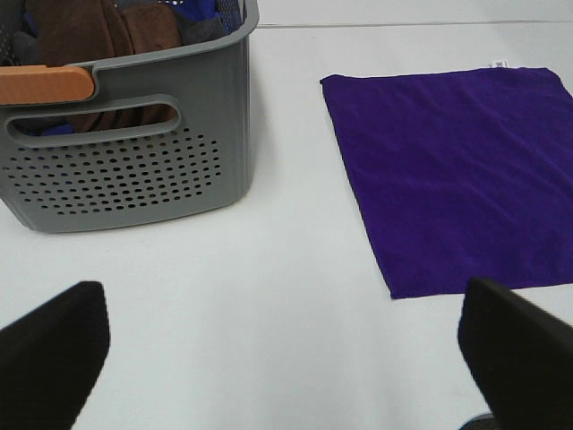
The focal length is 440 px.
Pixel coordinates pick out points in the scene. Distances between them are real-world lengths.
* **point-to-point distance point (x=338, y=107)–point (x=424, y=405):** 35.7 cm
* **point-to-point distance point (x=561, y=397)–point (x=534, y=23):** 78.4 cm
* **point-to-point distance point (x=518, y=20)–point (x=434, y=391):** 62.9 cm
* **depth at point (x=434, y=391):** 34.6 cm
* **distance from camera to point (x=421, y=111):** 56.5 cm
